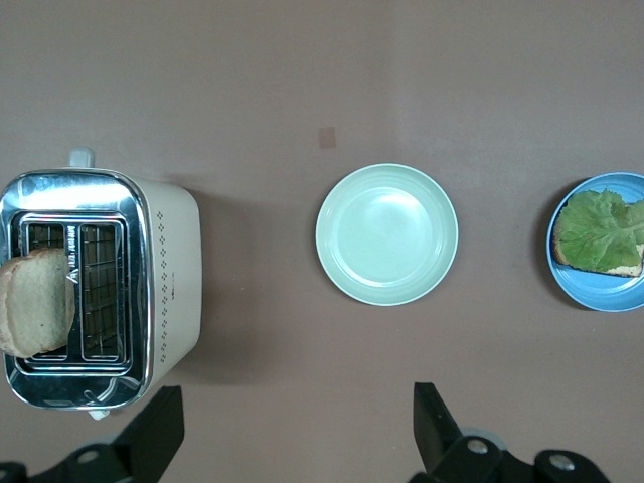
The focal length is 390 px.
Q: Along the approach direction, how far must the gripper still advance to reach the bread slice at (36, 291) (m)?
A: 0.209 m.
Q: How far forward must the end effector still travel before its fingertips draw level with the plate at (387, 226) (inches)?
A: 15.9 in.
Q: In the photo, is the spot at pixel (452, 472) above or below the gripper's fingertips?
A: Below.
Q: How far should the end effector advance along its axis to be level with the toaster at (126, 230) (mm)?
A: 229 mm.
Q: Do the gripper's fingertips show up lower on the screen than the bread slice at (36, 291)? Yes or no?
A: Yes.
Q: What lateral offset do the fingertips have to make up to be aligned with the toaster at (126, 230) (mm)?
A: Left: 189 mm.
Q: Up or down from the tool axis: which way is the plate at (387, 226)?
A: Up.
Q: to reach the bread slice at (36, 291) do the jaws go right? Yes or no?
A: No.
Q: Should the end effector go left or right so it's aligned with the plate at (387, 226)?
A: Right.
